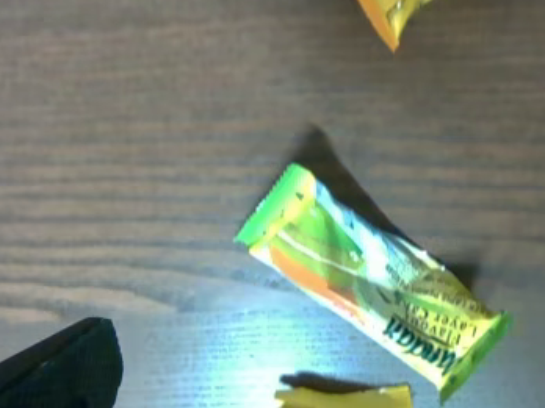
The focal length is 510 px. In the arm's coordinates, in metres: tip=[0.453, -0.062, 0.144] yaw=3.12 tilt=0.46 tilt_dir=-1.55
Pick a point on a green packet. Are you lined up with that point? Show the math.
Green packet: at (367, 274)
Spot straight below the gripper: (352, 246)
Offset right in the image ≈ 0.007 m
Offset up in the image ≈ -0.013 m
Image right, in the arm's axes = (cos(yaw), sin(yaw)) = (cos(3.12), sin(3.12)) = (-1.000, 0.022)
Image up, in the arm's axes = (-sin(yaw), cos(yaw)) = (-0.022, -1.000)
Move = offset right × image right + offset up × image up = 0.007 × (-1.000, 0.022) + (-0.013) × (-0.022, -1.000) = (-0.007, 0.013) m
Target = tip + move = (0.453, -0.062) + (-0.007, 0.013) = (0.446, -0.049) m
Distance to move = √((-0.007)² + 0.013²) = 0.015 m
Lined up (within 0.02 m)? 0.015 < 0.02, so yes
